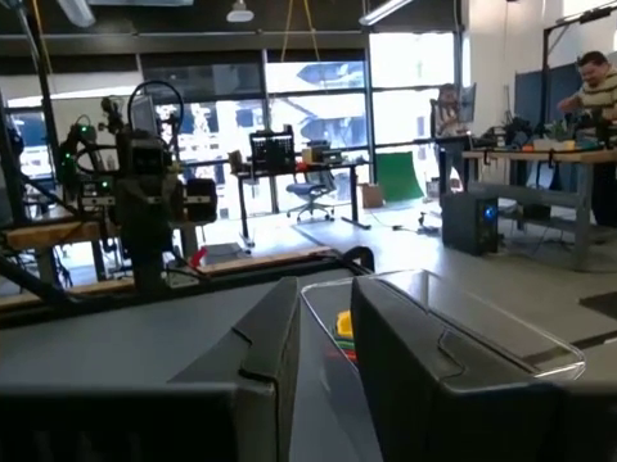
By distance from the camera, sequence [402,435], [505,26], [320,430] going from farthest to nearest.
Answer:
[505,26] → [320,430] → [402,435]

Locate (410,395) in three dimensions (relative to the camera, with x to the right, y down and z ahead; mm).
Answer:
(17, 28, 72)

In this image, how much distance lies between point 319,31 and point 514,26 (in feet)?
7.329

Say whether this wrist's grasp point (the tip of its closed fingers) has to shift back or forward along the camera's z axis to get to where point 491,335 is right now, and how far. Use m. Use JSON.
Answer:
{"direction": "forward", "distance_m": 0.294}

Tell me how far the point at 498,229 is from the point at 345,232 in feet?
5.317

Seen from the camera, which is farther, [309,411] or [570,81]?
[570,81]

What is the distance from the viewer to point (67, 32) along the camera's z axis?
14.498 feet

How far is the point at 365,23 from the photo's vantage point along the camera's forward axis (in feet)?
16.602

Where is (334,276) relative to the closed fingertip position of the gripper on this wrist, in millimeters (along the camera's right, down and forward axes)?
(42, 66, 678)

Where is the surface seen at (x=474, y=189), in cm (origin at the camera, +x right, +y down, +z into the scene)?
(152.8, -38.4, 392.1)

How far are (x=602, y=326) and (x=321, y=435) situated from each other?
2.465m

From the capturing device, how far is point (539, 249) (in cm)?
365.5

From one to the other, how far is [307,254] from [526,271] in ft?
9.268

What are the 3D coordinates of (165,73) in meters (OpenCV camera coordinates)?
(-1.641, -1.798, 4.736)

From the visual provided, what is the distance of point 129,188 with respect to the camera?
0.550 meters

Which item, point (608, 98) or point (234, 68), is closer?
point (608, 98)

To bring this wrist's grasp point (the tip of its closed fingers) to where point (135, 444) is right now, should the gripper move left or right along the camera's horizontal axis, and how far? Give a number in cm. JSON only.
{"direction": "left", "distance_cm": 2.2}

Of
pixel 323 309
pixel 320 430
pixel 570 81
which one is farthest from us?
pixel 570 81

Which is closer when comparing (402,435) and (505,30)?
(402,435)

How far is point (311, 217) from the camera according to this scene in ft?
17.566

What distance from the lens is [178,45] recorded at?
185.96 inches

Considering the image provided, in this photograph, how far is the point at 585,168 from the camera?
303.6cm

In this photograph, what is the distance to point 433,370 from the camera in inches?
2.53

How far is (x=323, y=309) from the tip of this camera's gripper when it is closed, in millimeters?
346

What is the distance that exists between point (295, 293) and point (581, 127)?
371.1 cm

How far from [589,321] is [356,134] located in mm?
3613

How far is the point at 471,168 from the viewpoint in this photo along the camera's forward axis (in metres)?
4.052
